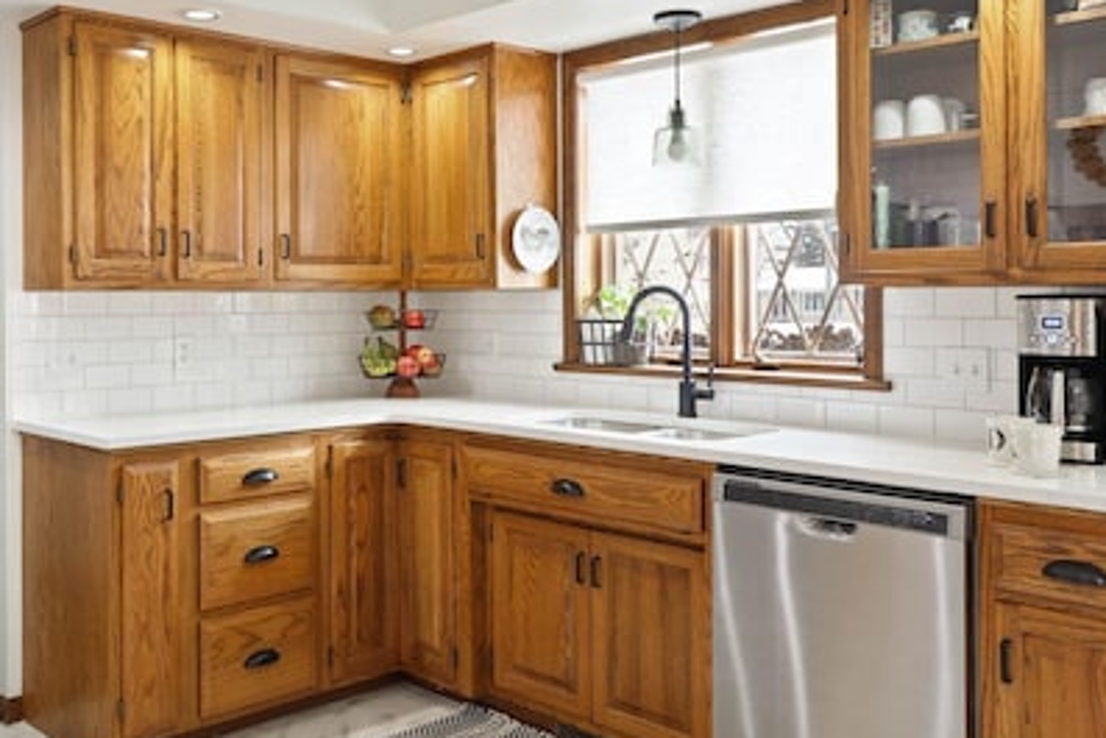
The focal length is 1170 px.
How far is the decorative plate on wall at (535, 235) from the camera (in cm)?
419.1
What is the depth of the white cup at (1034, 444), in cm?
255.7
